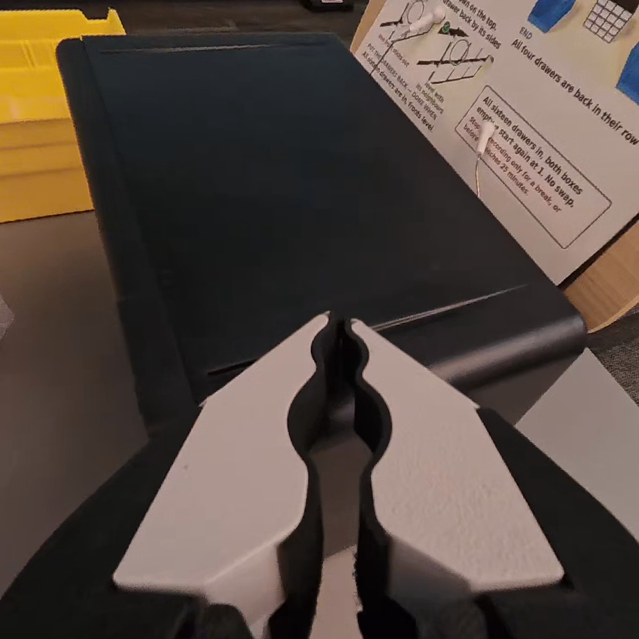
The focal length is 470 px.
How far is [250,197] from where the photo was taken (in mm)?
203

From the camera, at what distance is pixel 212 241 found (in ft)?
0.603

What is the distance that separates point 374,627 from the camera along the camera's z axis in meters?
0.277

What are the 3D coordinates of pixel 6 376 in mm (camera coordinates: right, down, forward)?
(-239, 46, 377)

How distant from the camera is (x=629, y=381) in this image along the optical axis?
133.6 cm

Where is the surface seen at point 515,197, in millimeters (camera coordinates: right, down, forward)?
(125, -76, 298)

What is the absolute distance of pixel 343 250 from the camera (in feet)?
0.617

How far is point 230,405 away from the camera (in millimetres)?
96

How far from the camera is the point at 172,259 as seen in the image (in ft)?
0.577

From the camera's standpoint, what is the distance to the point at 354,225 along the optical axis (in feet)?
0.650

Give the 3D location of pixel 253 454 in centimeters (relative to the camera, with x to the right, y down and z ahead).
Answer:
(-1.1, 2.4, 8.4)

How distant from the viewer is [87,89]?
241 mm
